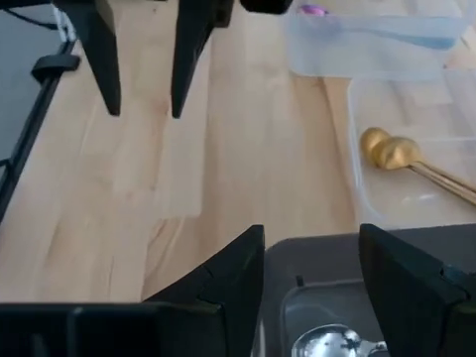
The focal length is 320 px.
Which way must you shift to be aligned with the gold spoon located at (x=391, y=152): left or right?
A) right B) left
A
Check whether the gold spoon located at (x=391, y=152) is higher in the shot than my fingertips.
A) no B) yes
B
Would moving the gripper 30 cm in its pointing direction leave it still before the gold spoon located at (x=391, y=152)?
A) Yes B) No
B
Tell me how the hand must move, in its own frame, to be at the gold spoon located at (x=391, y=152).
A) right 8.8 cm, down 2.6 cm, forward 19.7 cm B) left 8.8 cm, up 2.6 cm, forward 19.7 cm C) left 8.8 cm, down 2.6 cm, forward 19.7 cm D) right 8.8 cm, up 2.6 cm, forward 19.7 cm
A
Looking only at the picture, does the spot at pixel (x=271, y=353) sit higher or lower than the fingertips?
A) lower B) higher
A
